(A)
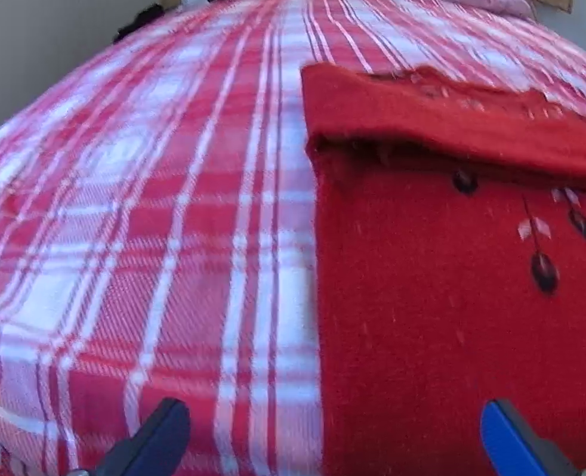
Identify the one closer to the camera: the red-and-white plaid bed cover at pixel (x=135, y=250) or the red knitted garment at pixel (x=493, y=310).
The red knitted garment
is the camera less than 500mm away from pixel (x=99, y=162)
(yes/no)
Yes
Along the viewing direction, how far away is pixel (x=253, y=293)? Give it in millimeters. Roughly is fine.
About 172mm
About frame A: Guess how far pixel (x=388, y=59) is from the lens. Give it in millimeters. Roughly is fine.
About 436mm
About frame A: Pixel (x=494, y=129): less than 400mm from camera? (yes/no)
Yes
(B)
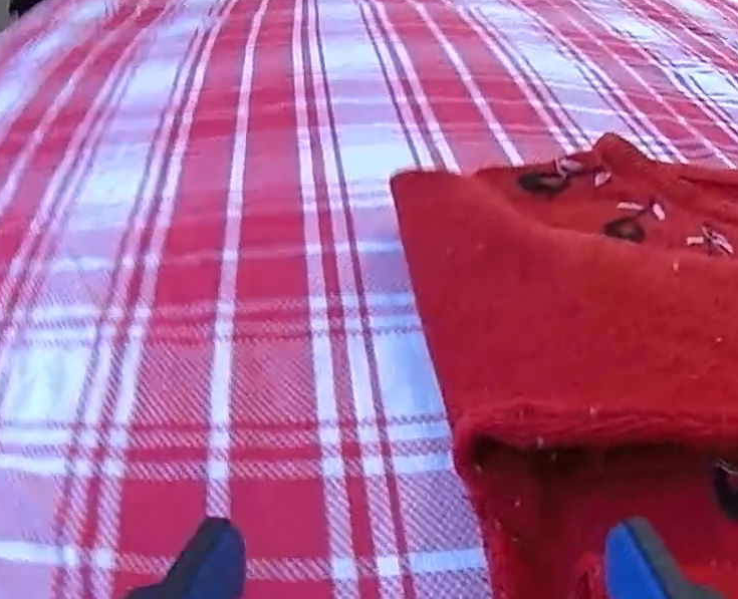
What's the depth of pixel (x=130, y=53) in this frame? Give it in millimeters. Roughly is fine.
About 532mm
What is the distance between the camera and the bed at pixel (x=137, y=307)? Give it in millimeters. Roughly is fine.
About 269mm
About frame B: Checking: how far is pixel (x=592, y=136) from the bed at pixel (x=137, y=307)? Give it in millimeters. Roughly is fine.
About 303mm
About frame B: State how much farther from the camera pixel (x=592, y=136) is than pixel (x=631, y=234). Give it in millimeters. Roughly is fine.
About 93mm
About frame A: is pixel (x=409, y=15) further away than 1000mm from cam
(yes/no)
No
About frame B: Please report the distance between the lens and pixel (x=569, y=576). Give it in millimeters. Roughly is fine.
About 164mm
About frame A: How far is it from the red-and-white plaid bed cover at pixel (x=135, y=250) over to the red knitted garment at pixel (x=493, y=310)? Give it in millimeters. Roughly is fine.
About 195mm
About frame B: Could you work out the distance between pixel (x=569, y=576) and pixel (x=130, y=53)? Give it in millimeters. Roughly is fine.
About 571mm
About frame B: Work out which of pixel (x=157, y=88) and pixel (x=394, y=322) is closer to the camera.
Pixel (x=394, y=322)
